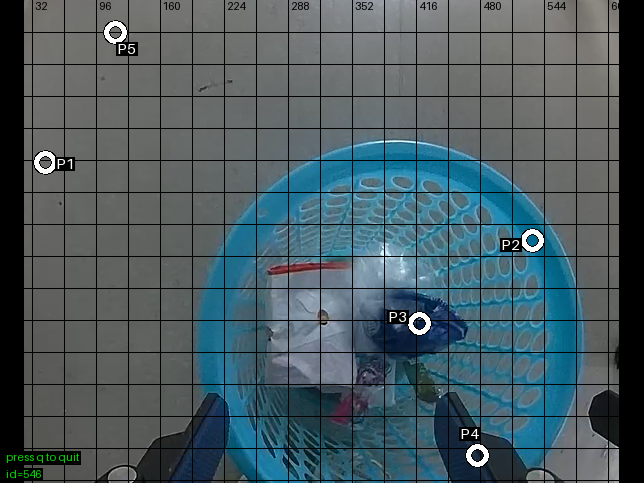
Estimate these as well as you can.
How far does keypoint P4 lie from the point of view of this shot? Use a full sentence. The camera is separated from keypoint P4 by 7.9 centimetres.
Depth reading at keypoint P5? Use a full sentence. From the lens, keypoint P5 is about 48.8 centimetres away.
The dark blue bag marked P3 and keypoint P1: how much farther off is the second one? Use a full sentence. Compared with the dark blue bag marked P3, keypoint P1 is farther from the lens by 8.0 centimetres.
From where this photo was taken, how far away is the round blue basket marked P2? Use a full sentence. The depth at the round blue basket marked P2 is 25.2 centimetres.
